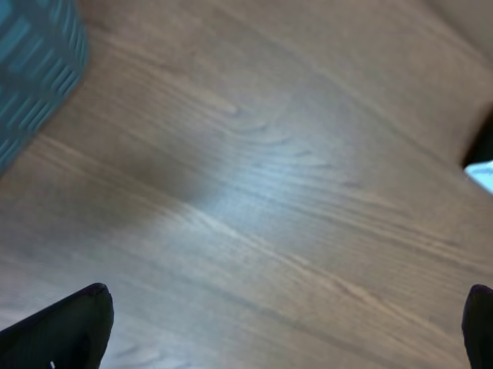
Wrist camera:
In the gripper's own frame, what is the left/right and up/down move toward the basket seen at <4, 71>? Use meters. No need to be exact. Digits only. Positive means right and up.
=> -0.15, 0.05
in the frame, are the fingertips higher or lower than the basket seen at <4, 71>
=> Lower.
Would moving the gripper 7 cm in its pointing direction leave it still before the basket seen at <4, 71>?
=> Yes.
